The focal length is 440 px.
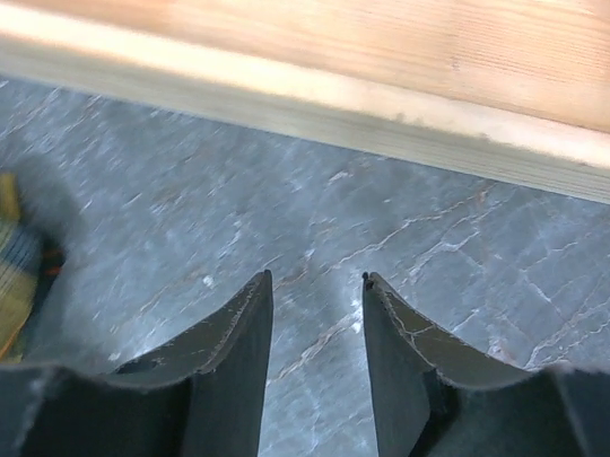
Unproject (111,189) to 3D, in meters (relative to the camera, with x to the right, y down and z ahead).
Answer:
(-0.099, -0.020, 0.230)

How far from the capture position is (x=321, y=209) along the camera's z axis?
9.01 inches

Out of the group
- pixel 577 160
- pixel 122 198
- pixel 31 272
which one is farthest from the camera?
pixel 122 198

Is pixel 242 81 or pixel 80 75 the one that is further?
pixel 80 75

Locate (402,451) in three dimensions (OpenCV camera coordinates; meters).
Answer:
(0.018, 0.041, 0.080)

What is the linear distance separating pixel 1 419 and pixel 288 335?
0.20 m

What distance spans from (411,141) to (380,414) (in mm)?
129

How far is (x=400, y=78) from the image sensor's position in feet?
0.77

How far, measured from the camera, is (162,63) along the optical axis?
0.18 meters

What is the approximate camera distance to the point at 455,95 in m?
0.23

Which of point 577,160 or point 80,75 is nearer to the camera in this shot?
point 577,160

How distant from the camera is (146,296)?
224 mm

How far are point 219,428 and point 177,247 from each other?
0.17 m

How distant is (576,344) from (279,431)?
0.16m

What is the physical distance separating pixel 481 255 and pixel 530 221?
0.03 meters

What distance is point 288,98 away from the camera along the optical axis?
181mm

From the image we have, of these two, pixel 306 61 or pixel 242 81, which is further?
pixel 306 61

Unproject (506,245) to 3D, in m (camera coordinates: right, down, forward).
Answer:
(0.106, 0.009, 0.227)

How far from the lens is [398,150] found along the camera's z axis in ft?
0.71

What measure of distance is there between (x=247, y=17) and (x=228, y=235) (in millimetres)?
116

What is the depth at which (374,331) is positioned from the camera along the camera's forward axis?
12.0 cm

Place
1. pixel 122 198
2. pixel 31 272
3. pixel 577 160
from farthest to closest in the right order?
1. pixel 122 198
2. pixel 31 272
3. pixel 577 160

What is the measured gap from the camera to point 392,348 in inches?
3.54
